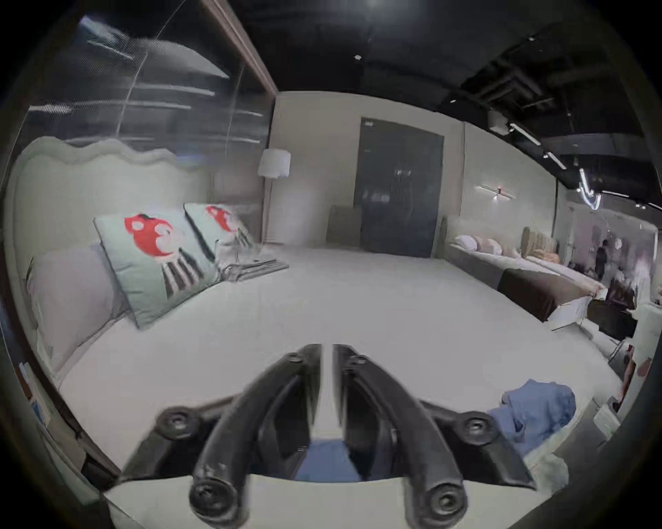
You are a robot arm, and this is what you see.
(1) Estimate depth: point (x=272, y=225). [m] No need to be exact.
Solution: Approximately 2.9 m
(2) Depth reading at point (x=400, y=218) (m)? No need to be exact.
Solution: Approximately 2.9 m
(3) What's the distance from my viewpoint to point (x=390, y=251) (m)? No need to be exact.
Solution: Approximately 3.1 m
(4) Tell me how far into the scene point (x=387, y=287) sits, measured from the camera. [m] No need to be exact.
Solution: Approximately 0.8 m
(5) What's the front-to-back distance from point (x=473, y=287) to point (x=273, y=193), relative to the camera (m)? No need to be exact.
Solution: Approximately 1.9 m
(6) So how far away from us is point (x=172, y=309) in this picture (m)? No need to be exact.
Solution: Approximately 0.5 m
